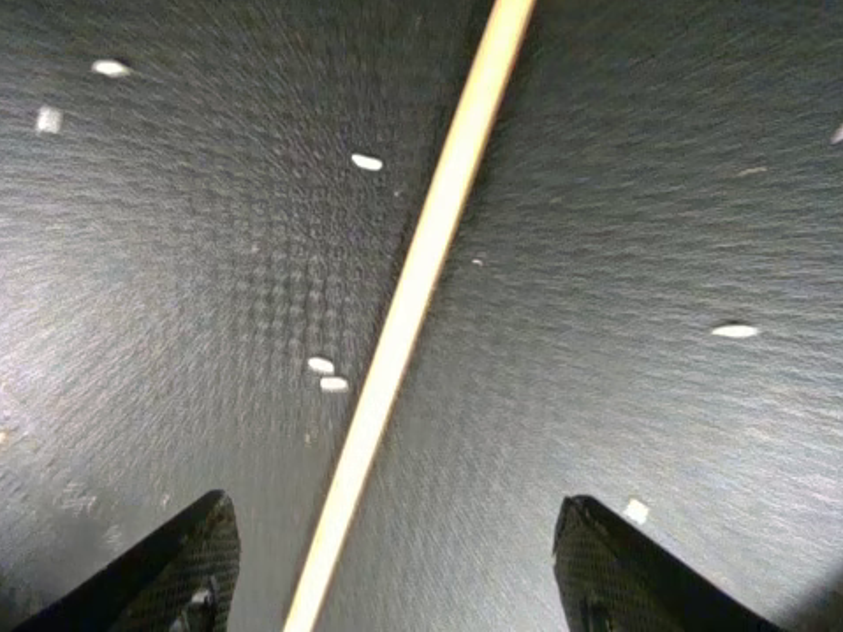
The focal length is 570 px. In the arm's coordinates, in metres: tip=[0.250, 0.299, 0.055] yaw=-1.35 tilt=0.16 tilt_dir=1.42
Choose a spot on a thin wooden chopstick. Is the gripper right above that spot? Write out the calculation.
Thin wooden chopstick: pixel (412, 316)
Spot straight below the gripper: (433, 369)
Gap right in the image: about -0.005 m
Gap up in the image: about 0.015 m
Image right, in the arm's axes = (cos(yaw), sin(yaw)) = (cos(-1.35), sin(-1.35)) = (0.219, -0.976)
Image up, in the arm's axes = (-sin(yaw), cos(yaw)) = (0.976, 0.219)
Move = gap right * image right + gap up * image up = -0.005 * (0.219, -0.976) + 0.015 * (0.976, 0.219) = (0.014, 0.008) m
Target = tip + move = (0.250, 0.299) + (0.014, 0.008) = (0.264, 0.307) m
Length of the move = sqrt(0.014^2 + 0.008^2) = 0.016 m
Lined up (within 0.02 m)? 0.016 < 0.02, so yes
